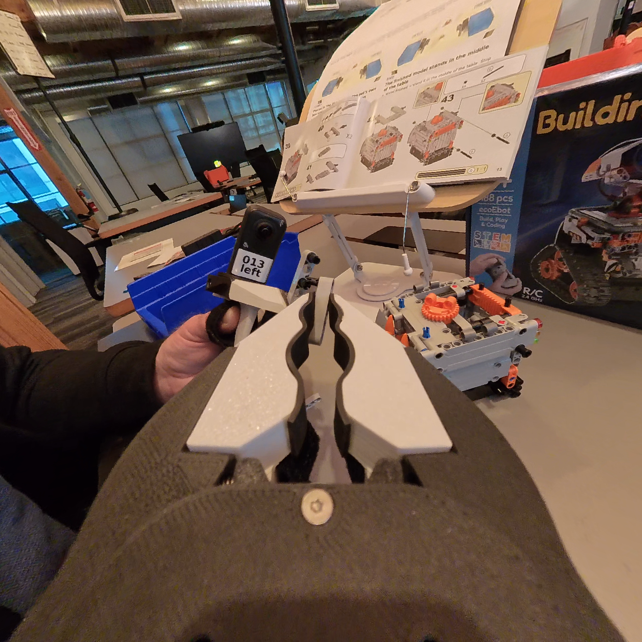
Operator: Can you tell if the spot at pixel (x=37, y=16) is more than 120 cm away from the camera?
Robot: Yes
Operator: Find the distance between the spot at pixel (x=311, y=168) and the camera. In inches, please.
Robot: Approx. 15.6 in
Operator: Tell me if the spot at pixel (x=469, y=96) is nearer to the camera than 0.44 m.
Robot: Yes
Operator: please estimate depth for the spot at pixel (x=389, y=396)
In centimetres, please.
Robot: Approx. 7.6 cm
